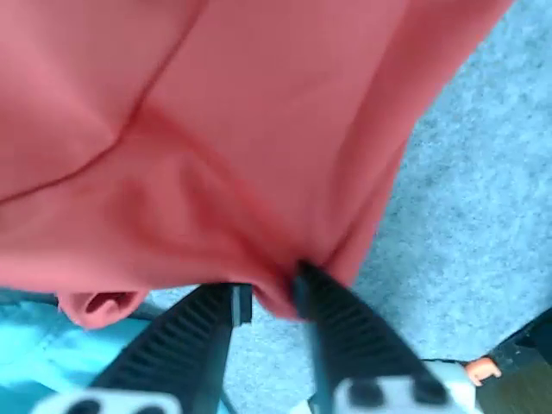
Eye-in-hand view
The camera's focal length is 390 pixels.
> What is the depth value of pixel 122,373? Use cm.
8.3 cm from the camera.
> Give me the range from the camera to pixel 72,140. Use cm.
About 13.0 cm from the camera.
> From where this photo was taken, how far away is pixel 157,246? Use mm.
127 mm or so.
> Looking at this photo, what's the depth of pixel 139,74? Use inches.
The depth is 4.9 in.
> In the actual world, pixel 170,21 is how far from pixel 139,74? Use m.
Just about 0.019 m.
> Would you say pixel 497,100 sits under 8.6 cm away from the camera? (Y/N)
N.
